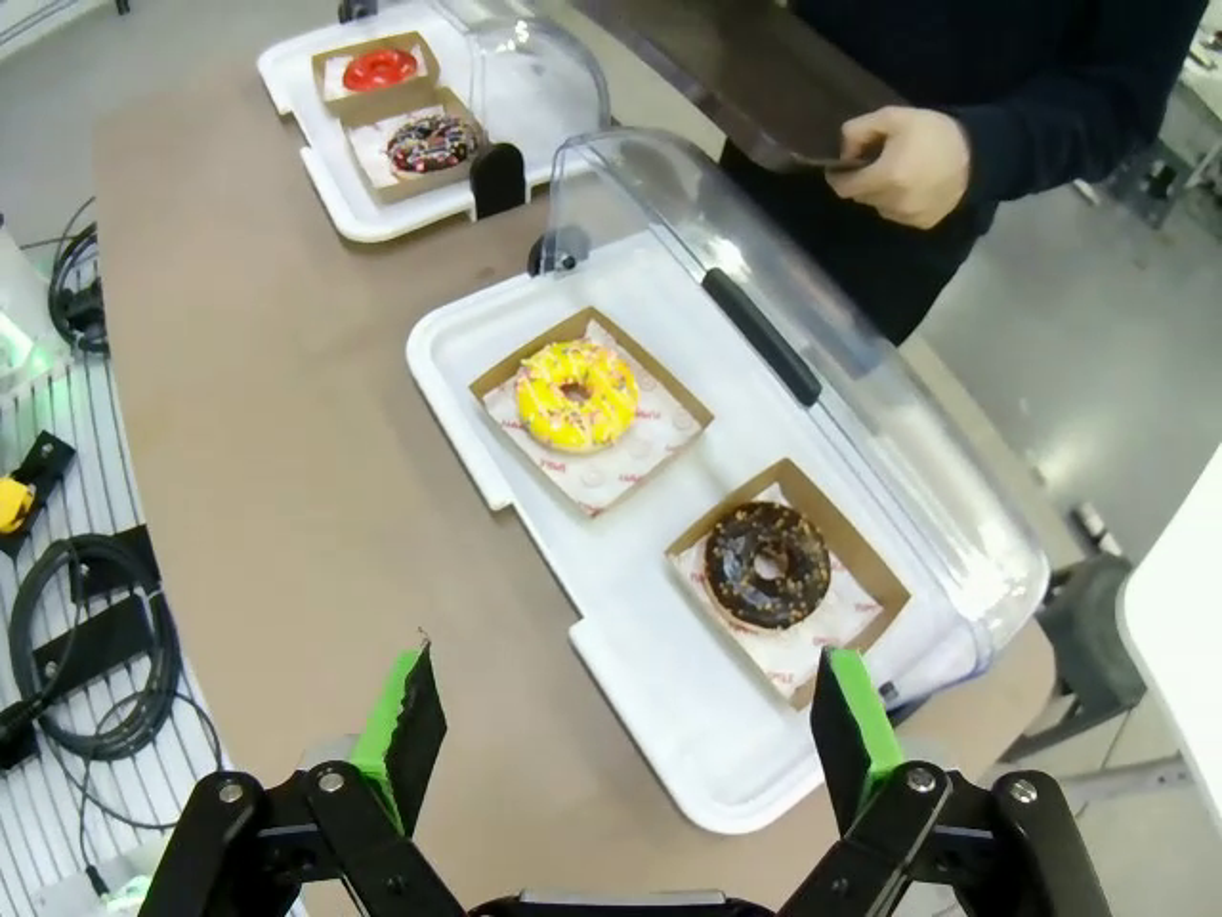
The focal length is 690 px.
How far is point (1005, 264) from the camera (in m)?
2.119
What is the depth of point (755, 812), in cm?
40.6
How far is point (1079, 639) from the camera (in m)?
1.047
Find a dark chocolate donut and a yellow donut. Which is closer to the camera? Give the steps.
Dark chocolate donut: pixel (770, 533), depth ≈ 47.5 cm
Yellow donut: pixel (579, 396), depth ≈ 53.5 cm
Depths: 47.5 < 53.5
Closer: dark chocolate donut
